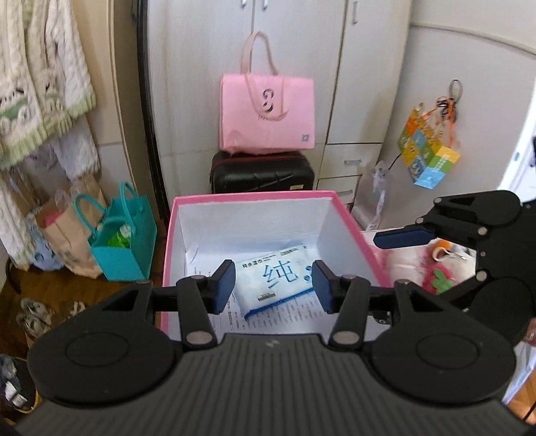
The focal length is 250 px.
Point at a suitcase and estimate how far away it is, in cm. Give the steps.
Pixel: (263, 173)
Edge pixels: (210, 172), (314, 172)
Size in the image = 314 - 210 = 104 px
Physical size ≈ 35.7 cm
Depth = focal length * physical size / size in the image = 250 * 35.7 / 104 = 85.8 cm
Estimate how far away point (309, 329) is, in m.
0.276
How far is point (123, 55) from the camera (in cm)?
73.4
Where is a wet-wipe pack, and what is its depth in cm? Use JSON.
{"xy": [273, 280], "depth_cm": 31.2}
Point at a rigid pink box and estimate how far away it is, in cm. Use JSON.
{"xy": [251, 196], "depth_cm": 29.9}
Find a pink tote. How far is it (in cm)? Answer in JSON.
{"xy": [268, 114], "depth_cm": 78.5}
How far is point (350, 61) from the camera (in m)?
0.840
